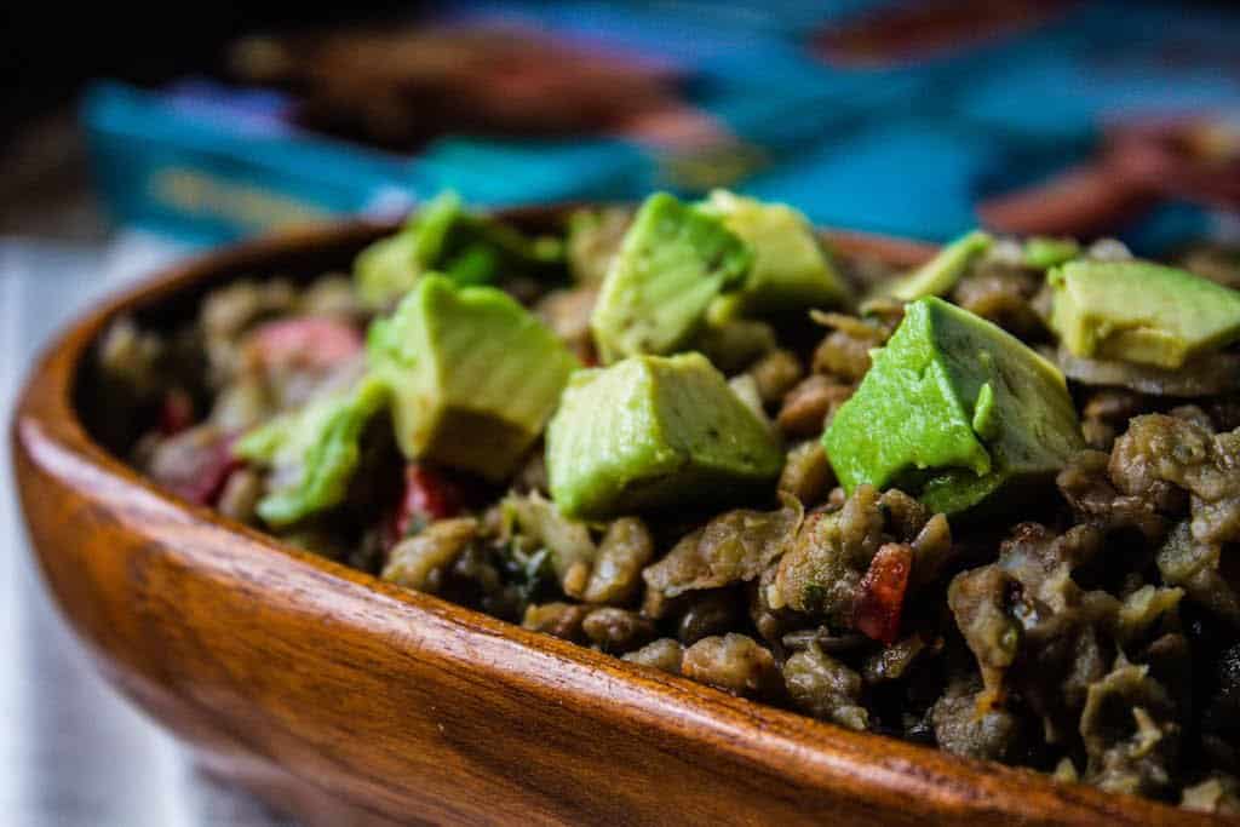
1. Can the hand, opened 1 cm, get around the diced avocado chunk near (x=953, y=412)?
Nope
2. Need the closer of the diced avocado chunk near (x=953, y=412) and the chopped red pepper near (x=305, y=343) to the camera.
The diced avocado chunk
